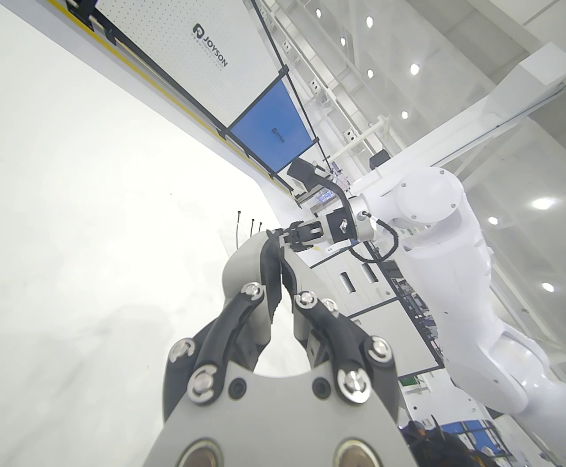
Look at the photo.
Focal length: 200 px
Q1. Depth reading at the spot at (102,39)? (Unit: meters) Answer in JSON.
A1. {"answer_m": 1.24}

Q2. How far is the spot at (102,39) located from the spot at (492,124)? (Unit: meters) Answer in JSON.
A2. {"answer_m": 3.36}

Q3. i need the depth for the spot at (81,451)
(Unit: meters) Answer in JSON.
A3. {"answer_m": 0.12}

Q4. By what amount is the spot at (342,13) deeper than the spot at (489,50)? (Unit: meters) Answer in JSON.
A4. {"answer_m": 1.25}

Q5. If I'm looking through this camera, how far away is the spot at (121,232)? (Unit: meters) Answer in JSON.
A5. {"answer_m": 0.21}

Q6. How far do you reckon the spot at (342,13) is from the spot at (489,50)? (Unit: meters) Answer in JSON.
A6. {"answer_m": 2.52}

